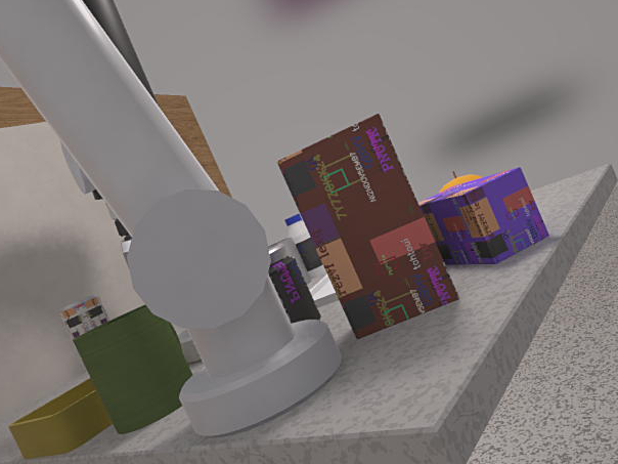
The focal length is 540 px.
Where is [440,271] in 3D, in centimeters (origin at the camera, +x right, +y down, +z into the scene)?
(11.0, 3.3, 45.6)

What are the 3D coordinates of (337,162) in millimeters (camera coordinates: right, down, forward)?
(24, -59, 458)

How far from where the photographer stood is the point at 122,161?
0.39 meters

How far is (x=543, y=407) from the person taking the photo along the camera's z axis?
5.743 ft

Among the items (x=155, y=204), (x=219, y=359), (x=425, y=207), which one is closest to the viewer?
(x=155, y=204)

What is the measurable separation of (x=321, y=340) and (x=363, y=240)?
102 mm

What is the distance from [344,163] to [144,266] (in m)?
0.18

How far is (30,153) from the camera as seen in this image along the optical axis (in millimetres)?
1177

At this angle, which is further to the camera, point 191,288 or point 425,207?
point 425,207

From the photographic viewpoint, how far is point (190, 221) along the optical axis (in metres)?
0.38

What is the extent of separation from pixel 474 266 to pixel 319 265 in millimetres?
466

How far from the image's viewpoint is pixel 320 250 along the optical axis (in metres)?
0.47

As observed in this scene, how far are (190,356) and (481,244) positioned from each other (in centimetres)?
38.6

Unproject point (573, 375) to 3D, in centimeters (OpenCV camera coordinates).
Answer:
(91.0, 49.3, 186.1)

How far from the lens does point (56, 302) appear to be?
1.12 m

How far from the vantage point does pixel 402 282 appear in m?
0.46

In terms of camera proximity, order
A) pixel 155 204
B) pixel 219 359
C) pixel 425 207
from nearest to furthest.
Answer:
pixel 155 204 < pixel 219 359 < pixel 425 207

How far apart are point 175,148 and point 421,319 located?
0.24 meters

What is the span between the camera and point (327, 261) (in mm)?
469

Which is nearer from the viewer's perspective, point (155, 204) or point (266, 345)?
point (155, 204)

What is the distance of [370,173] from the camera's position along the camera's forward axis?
45.5 centimetres

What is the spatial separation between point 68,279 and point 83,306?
1.594ft

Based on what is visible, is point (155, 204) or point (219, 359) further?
point (219, 359)
